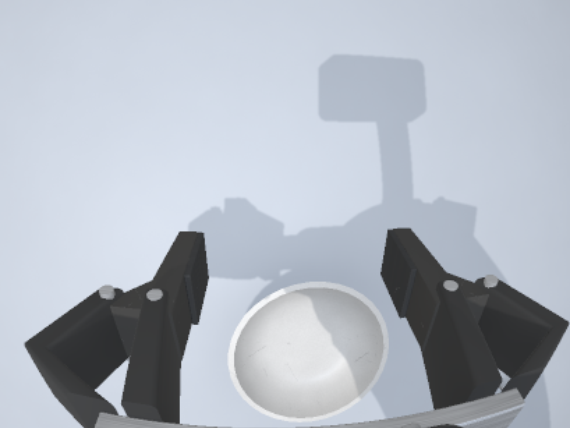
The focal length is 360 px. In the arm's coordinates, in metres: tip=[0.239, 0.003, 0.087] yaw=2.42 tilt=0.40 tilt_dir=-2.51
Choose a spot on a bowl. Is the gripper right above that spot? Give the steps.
Bowl: pixel (308, 352)
Spot straight below the gripper: (280, 236)
Offset right in the picture: about 0.016 m
Offset up in the picture: about -0.068 m
Picture right, in the arm's axes = (cos(yaw), sin(yaw)) = (cos(2.42), sin(2.42)) = (-0.751, 0.661)
Picture up, in the arm's axes = (-sin(yaw), cos(yaw)) = (-0.661, -0.751)
Move = offset right * picture right + offset up * picture up = 0.016 * (-0.751, 0.661) + (-0.068) * (-0.661, -0.751) = (0.033, 0.062) m
New position = tip + move = (0.239, 0.003) + (0.033, 0.062) = (0.272, 0.065) m
Distance to move = sqrt(0.033^2 + 0.062^2) = 0.070 m
Lined up (within 0.02 m)? 0.070 >= 0.02, so no
